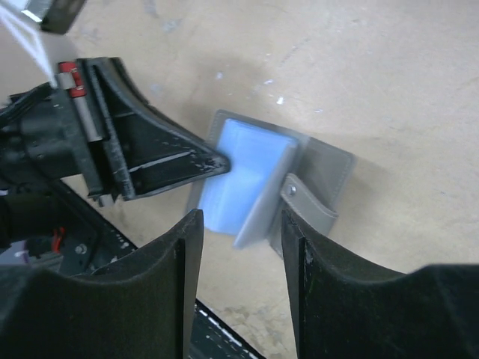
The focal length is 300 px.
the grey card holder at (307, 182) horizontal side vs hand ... right
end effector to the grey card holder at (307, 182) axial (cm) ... 5.5
